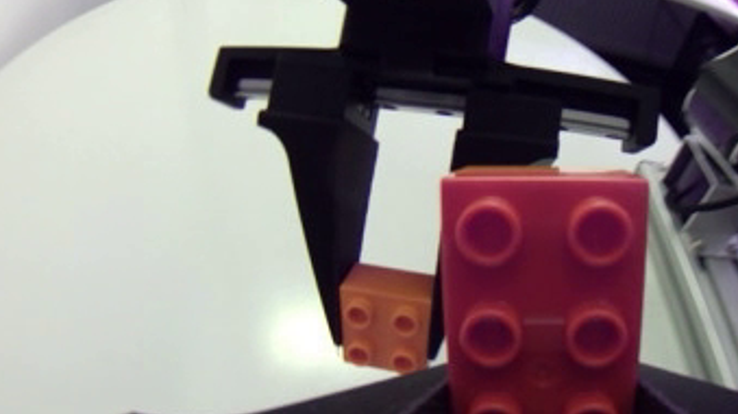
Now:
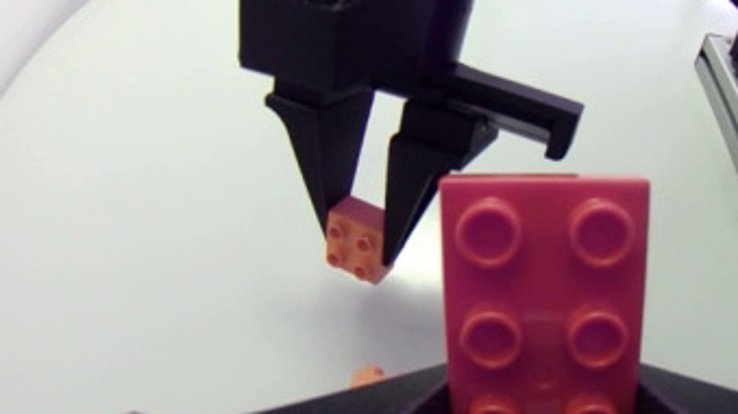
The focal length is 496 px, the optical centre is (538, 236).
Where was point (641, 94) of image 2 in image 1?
hidden
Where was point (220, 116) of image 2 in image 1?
[165, 214]
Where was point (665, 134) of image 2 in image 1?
hidden
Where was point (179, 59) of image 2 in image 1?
[121, 138]
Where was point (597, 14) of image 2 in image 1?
hidden
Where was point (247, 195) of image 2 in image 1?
[197, 309]
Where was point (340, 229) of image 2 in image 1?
moved
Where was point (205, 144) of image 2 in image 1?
[151, 245]
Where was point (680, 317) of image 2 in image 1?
out of view
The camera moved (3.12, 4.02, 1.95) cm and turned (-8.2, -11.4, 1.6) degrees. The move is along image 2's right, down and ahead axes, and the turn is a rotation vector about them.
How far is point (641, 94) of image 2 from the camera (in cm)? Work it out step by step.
In image 1: hidden, so can't triangulate
Estimated depth ≈ 39.6 cm
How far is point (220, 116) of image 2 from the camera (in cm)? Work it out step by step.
In image 1: (165, 214)
Lens distortion: too large to triangulate
Estimated depth ≈ 33.4 cm
